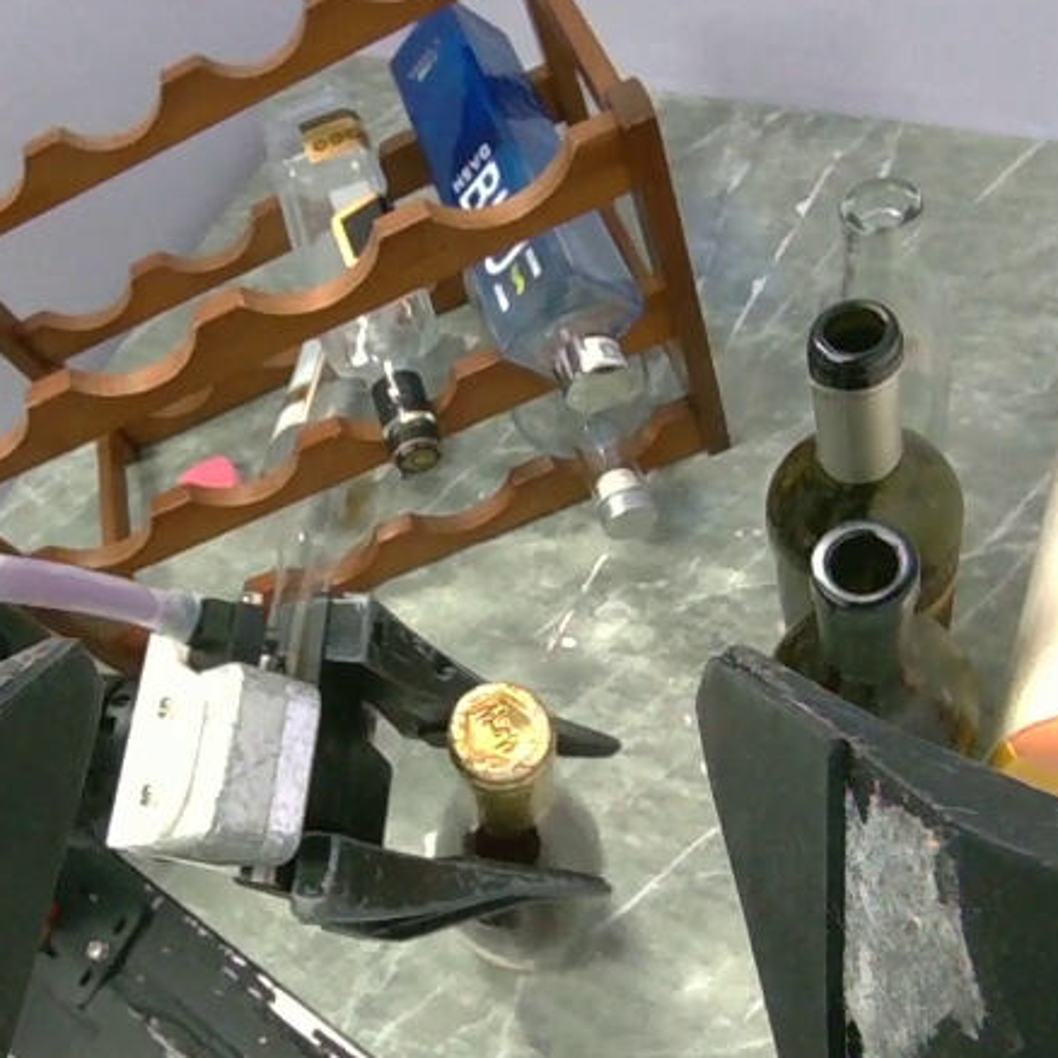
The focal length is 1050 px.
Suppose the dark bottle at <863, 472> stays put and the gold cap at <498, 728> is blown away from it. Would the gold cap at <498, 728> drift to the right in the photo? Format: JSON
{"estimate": "no"}
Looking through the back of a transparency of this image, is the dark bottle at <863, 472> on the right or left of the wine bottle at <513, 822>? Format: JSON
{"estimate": "left"}
